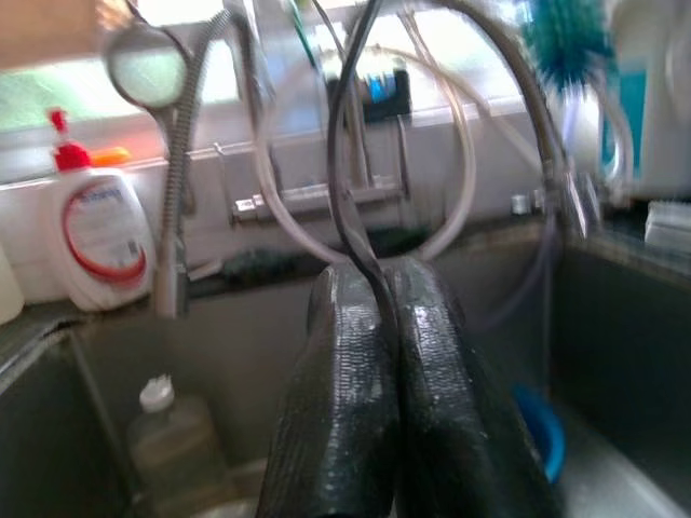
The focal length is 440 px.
**Which of these two is further from the camera: point (454, 269), point (608, 119)? Reply in plain English.**
Of the two, point (454, 269) and point (608, 119), the farther is point (454, 269).

**What's the depth of point (242, 228) in this frame? Measure in m. Reply in plain English.**
Point (242, 228) is at a depth of 0.437 m.

**Give me the depth of point (40, 149). Measure in m. Reply in plain English.**
The depth at point (40, 149) is 0.494 m.

**Compute the depth of point (601, 145) in camera coordinates. Measure in m. Reply in plain English.**
The depth at point (601, 145) is 0.462 m.

**From the camera, how far is point (681, 334)? Measure in m. Reply in plain English.**
In camera coordinates, point (681, 334) has a depth of 0.328 m.

